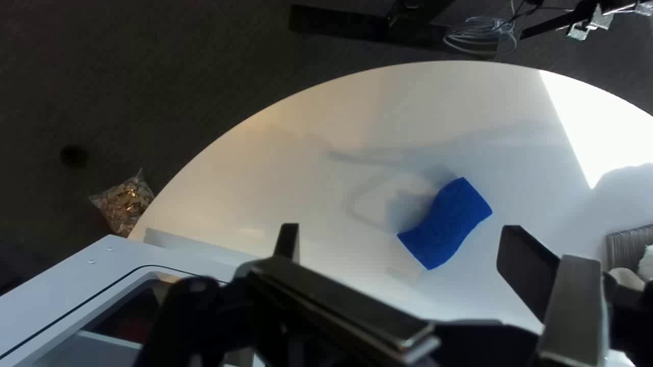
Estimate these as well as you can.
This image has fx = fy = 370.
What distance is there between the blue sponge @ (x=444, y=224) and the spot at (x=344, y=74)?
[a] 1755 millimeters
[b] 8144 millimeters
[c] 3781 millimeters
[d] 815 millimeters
d
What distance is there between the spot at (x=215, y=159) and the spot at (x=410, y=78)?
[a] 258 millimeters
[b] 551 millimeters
a
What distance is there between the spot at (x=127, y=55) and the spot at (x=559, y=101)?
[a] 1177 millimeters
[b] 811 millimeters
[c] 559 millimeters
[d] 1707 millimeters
a
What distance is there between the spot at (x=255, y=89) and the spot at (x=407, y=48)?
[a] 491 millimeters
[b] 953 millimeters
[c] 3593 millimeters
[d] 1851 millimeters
a
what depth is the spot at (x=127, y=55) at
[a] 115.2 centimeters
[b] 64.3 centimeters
a
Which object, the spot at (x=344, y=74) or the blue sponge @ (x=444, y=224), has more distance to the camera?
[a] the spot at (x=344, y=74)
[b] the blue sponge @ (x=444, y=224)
a
